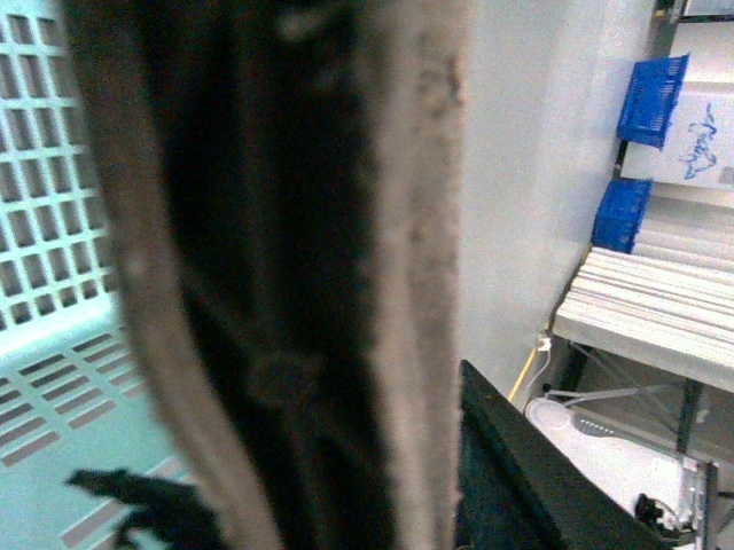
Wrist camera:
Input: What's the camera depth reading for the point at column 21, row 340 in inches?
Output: Approximately 10.7 inches
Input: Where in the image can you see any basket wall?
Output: column 56, row 229
